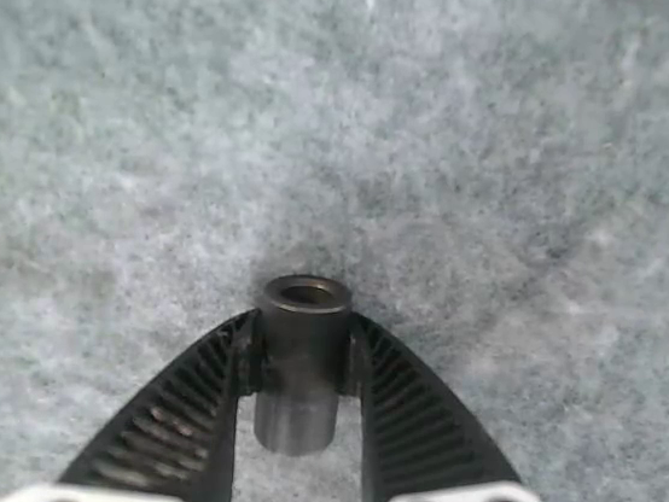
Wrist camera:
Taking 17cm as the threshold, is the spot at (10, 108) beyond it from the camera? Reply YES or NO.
NO

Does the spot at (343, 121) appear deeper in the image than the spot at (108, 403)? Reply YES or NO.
NO

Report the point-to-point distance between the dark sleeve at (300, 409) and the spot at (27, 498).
around 5.5cm

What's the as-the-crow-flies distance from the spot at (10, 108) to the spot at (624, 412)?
around 14.9cm

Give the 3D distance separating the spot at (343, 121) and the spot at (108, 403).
around 8.5cm

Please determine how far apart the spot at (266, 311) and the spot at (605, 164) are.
around 7.4cm

